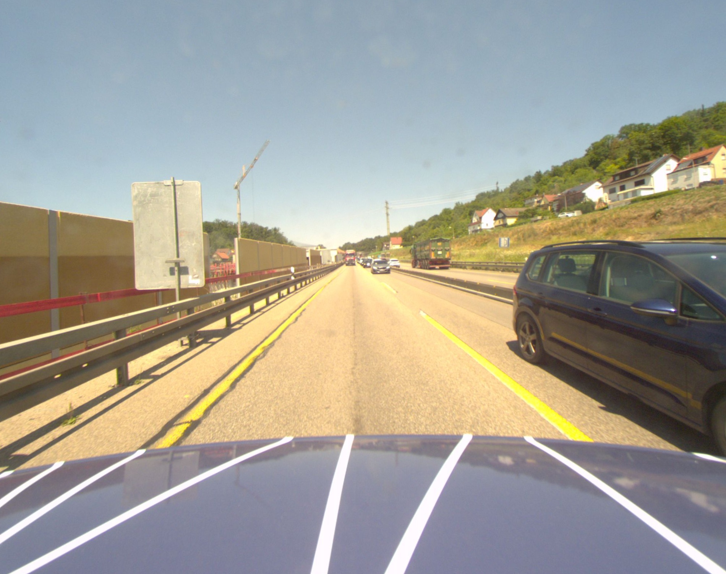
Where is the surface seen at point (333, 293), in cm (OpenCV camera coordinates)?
(-154, 25, 1705)

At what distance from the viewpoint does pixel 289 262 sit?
4163 cm

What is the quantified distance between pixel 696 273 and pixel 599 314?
1500 millimetres

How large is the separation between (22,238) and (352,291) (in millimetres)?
12205

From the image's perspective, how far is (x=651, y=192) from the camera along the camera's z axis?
251 feet

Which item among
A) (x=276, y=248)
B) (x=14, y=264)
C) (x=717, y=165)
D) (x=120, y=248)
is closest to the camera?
(x=14, y=264)

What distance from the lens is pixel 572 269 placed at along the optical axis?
4.10 m

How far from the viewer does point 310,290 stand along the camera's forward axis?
1864 cm

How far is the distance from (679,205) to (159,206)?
215ft

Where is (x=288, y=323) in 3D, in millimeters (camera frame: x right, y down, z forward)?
(-2026, 949, 9269)

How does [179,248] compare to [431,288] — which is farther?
[431,288]

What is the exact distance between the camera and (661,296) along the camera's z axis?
15.2 ft

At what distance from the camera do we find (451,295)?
14.4 m

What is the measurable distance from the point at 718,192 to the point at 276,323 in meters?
62.1

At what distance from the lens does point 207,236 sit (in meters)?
18.6

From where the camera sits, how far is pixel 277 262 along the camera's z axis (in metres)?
35.3

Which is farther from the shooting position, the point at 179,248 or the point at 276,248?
the point at 276,248

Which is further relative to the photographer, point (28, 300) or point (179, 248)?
point (28, 300)

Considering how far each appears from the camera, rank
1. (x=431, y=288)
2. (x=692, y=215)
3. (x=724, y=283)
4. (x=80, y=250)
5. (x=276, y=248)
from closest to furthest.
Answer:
(x=724, y=283)
(x=80, y=250)
(x=431, y=288)
(x=276, y=248)
(x=692, y=215)

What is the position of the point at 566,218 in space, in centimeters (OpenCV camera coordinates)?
(4257, -1467, 7426)

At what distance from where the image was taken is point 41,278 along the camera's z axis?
28.0ft

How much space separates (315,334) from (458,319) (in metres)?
3.73

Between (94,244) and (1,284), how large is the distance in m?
3.10
